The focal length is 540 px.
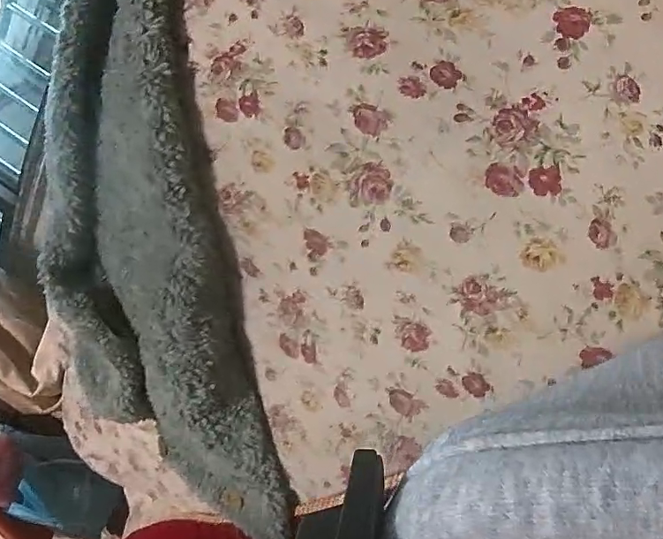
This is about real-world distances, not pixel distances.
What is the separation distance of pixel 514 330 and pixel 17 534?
110.3 centimetres

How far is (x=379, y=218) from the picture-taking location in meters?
0.397

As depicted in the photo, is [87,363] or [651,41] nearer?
[651,41]

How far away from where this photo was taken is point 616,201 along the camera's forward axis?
0.289 meters

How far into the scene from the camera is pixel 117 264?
1.808 ft

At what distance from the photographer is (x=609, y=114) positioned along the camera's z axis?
0.287 meters

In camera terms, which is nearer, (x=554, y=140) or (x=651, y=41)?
(x=651, y=41)

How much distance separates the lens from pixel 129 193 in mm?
499

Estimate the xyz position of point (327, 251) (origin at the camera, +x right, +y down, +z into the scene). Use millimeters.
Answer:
(-3, -14, 434)

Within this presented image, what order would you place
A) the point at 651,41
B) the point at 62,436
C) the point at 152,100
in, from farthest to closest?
the point at 62,436 > the point at 152,100 > the point at 651,41

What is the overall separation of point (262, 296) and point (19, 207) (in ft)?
2.721

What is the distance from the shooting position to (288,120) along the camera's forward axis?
0.412m

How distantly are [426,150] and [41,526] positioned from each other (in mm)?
1118

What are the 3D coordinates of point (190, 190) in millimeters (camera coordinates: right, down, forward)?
(-126, -71, 469)

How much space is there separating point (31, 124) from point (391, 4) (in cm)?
118.8

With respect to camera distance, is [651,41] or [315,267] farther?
[315,267]

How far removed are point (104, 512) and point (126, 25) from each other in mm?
1041

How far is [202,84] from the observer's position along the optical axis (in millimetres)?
444

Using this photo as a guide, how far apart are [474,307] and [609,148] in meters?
0.143

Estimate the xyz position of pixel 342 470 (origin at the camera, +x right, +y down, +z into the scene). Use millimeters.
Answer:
(8, 188, 485)

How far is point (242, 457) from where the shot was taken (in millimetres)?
529

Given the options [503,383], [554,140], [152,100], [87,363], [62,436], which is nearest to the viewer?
[554,140]

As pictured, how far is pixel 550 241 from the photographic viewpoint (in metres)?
0.321
